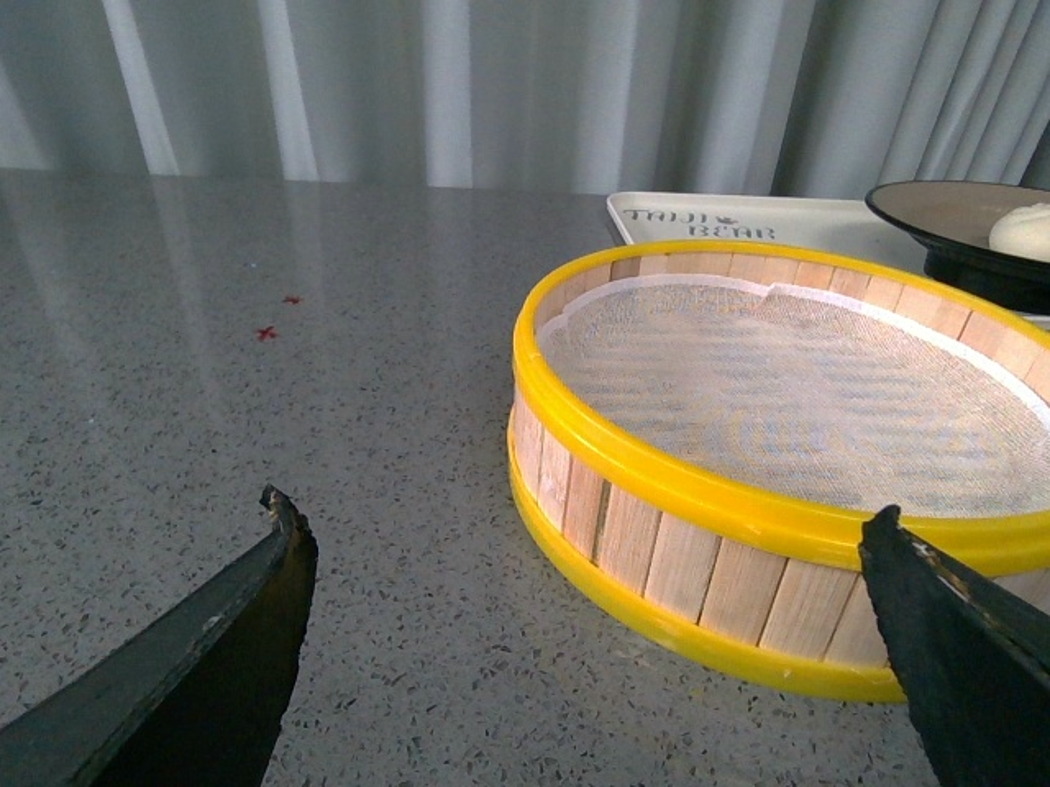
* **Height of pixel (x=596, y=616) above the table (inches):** 0.0
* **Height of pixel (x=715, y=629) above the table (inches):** 0.7
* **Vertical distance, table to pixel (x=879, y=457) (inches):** 1.1
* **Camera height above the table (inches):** 6.9
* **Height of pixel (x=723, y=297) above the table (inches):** 1.6
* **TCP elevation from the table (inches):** 4.1
